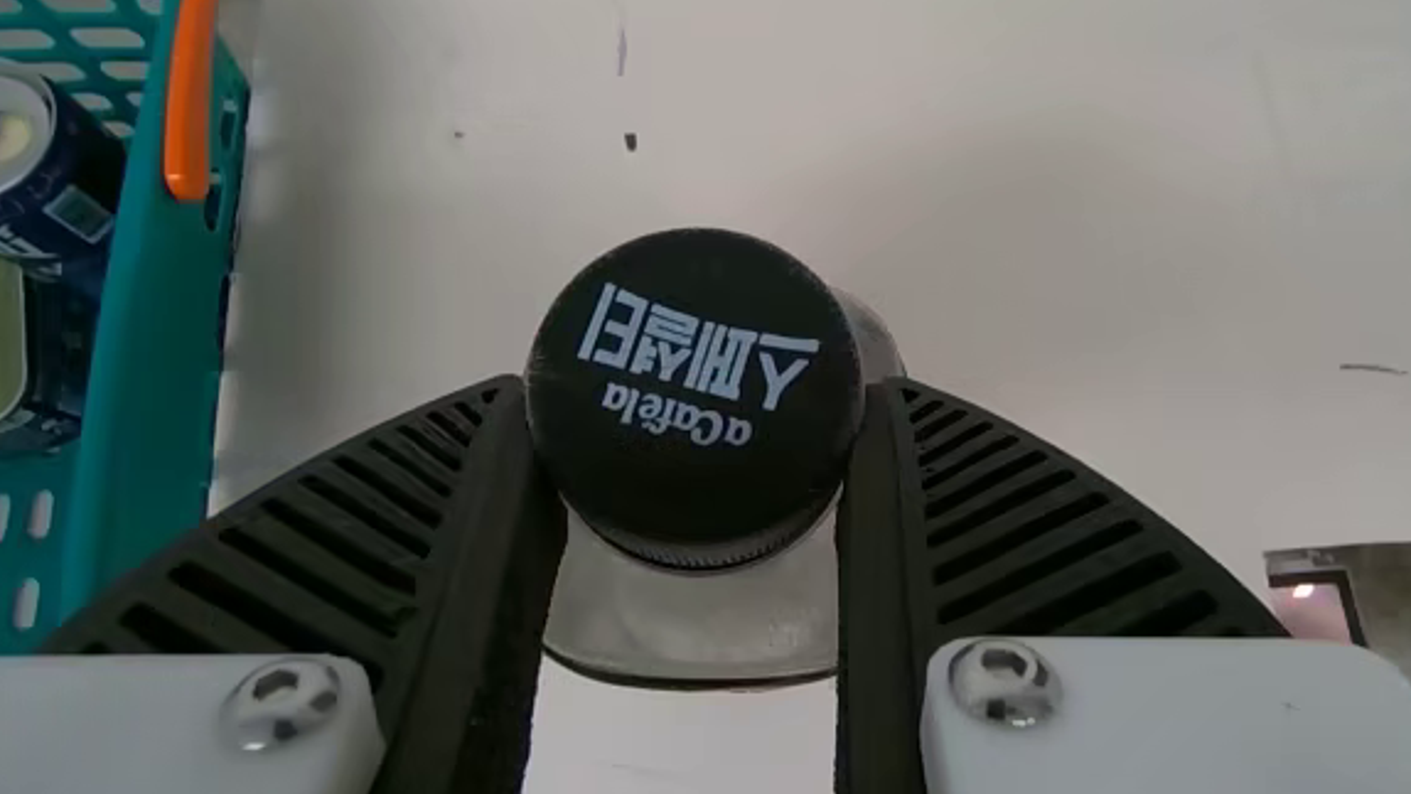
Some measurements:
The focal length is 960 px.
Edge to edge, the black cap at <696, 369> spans 0.039 metres.
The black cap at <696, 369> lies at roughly 0.110 metres from the camera.
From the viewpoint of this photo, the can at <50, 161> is 0.303 metres away.
